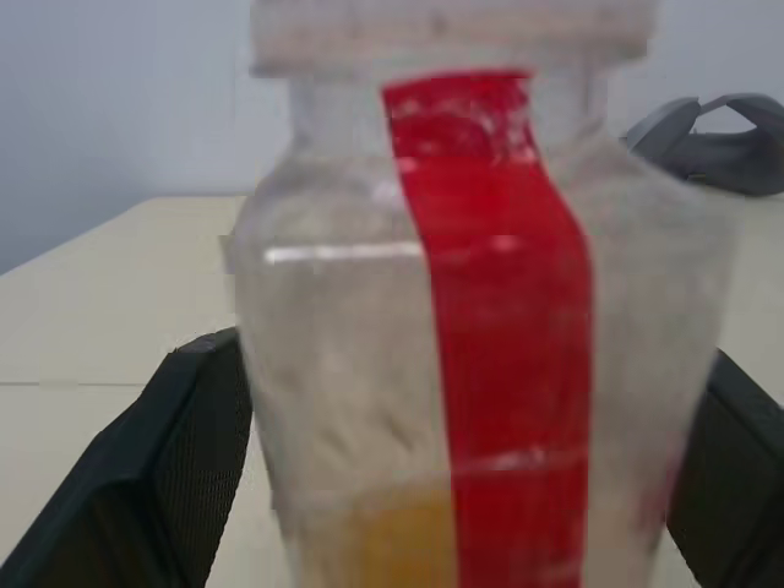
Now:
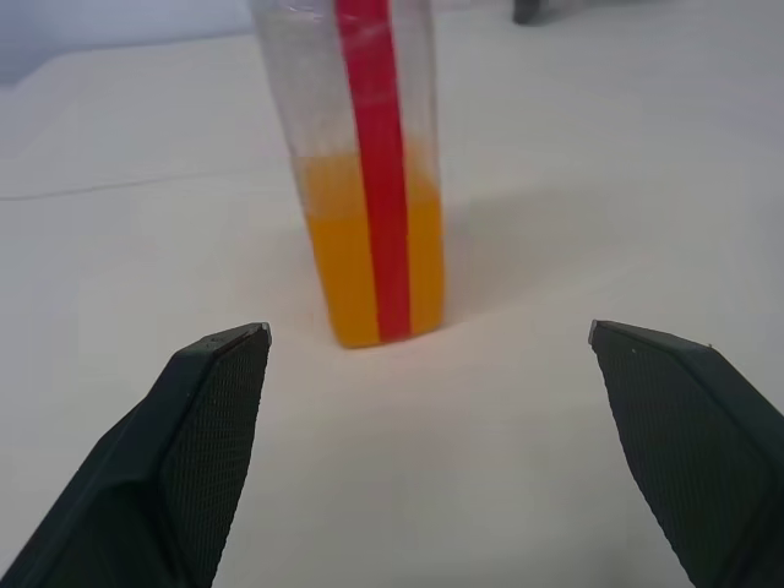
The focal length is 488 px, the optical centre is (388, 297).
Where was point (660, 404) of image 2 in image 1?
on the gripper
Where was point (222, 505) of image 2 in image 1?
on the gripper
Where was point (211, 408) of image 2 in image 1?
on the gripper
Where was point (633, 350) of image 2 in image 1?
on the gripper
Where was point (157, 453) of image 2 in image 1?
on the gripper
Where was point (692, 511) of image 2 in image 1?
on the gripper
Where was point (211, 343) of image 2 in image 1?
on the gripper
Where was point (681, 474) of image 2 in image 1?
on the gripper
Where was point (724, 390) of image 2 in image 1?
on the gripper
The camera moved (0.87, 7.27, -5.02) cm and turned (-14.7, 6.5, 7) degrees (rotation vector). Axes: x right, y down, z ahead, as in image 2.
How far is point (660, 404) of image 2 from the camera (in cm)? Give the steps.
In image 1: it moves with the camera, so can't triangulate
Estimated depth: about 7.7 cm
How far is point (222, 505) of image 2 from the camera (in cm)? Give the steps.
In image 1: it moves with the camera, so can't triangulate
Estimated depth: about 7.4 cm
